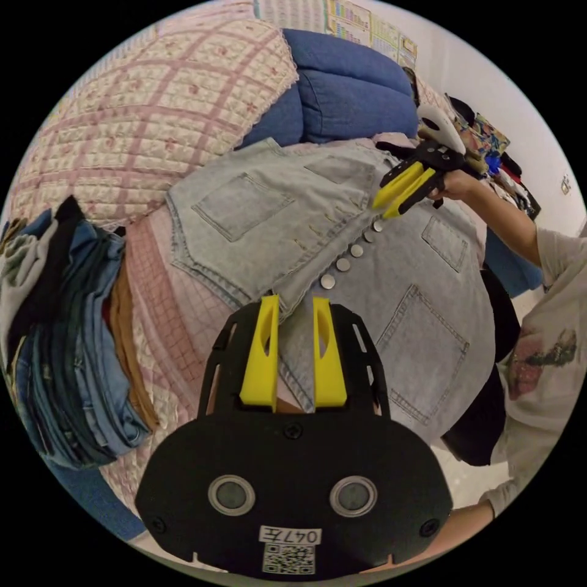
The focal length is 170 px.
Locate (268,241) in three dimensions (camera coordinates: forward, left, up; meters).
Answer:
(0.359, 0.059, 0.126)

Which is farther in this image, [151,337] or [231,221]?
[231,221]

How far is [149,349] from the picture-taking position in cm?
27.6

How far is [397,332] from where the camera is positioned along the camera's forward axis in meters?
0.283

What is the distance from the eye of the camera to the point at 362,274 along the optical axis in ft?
1.096

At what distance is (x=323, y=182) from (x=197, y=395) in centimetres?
62.0

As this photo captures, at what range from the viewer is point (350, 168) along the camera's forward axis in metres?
0.506

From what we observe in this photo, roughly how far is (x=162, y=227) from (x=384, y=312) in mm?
610

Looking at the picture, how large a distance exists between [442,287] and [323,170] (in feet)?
1.715

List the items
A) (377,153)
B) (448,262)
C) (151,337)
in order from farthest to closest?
(377,153) → (448,262) → (151,337)

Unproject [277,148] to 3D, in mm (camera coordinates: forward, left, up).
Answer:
(504, 69, 568)

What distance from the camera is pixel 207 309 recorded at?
30.4cm

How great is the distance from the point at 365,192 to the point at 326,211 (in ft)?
0.612

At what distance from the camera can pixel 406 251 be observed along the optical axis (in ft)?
1.184

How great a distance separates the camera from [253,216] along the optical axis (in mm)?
392

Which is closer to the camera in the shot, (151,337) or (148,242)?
(151,337)

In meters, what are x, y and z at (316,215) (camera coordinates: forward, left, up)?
(0.396, -0.050, 0.207)

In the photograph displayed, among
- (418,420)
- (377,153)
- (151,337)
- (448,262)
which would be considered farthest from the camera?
(377,153)

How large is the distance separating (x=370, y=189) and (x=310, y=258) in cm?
37.0

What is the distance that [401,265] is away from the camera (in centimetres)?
34.1

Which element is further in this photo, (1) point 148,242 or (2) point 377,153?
(2) point 377,153

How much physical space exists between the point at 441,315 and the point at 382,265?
17.9cm

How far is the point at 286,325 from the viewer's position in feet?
0.953
